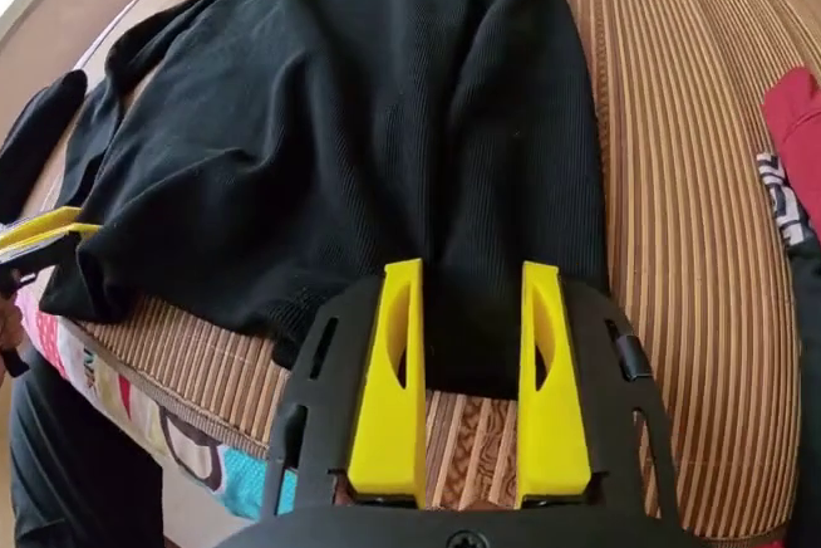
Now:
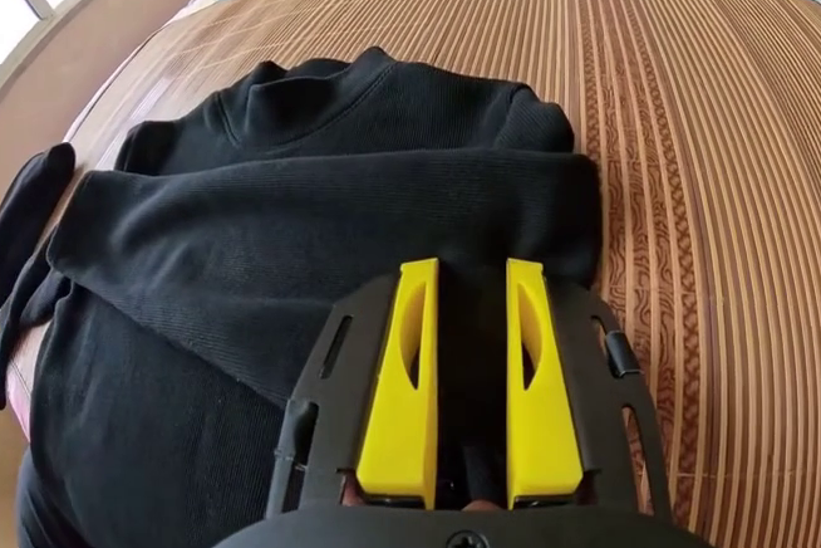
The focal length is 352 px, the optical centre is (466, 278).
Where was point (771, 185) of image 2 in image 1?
[698, 102]
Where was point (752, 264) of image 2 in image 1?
[671, 152]
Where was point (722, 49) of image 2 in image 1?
[676, 4]
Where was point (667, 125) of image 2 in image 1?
[610, 53]
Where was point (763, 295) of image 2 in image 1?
[680, 175]
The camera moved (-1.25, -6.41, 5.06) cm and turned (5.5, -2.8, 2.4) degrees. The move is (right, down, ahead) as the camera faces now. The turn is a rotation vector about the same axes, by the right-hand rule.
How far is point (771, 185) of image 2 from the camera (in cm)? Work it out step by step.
Match in image 1: (698, 102)
Lens distortion: too large to triangulate
Depth by eye ≈ 17.6 cm
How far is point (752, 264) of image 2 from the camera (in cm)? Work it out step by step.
Match in image 1: (671, 152)
Lens distortion: too large to triangulate
Depth by eye ≈ 15.9 cm
